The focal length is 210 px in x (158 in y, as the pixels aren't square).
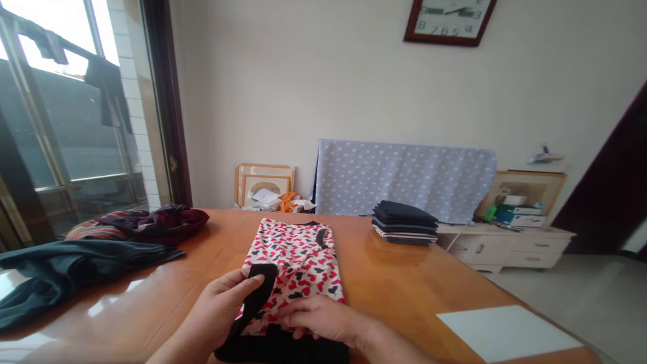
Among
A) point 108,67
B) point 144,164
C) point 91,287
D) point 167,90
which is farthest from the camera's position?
point 108,67

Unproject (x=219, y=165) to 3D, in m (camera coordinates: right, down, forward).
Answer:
(-0.891, -0.183, 1.734)

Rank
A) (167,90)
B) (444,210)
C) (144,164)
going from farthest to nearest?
(444,210)
(144,164)
(167,90)

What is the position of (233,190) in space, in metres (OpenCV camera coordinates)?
(-0.807, 0.100, 1.786)

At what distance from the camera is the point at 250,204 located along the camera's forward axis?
1696mm

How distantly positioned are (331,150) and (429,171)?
77.2 centimetres

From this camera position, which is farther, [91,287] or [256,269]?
[91,287]

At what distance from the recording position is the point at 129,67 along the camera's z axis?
119.6 cm

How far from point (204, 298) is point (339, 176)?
139.3 centimetres

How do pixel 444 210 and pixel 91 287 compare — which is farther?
pixel 444 210

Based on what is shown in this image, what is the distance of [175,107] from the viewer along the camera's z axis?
4.324ft

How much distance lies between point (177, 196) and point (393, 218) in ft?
4.956

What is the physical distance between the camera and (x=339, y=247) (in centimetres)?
70.2

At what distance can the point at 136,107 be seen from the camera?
4.181ft

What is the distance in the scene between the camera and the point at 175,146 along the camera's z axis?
1355mm

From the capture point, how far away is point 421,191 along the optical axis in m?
1.726

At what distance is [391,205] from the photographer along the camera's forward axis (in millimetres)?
814

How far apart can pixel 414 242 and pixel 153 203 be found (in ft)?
5.892

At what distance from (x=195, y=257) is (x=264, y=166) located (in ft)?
4.219

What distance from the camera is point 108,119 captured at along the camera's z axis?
1907 mm

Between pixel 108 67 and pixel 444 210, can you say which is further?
pixel 108 67

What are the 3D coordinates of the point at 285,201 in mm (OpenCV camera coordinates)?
(-289, 196, 1536)

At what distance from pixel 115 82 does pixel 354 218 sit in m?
2.902
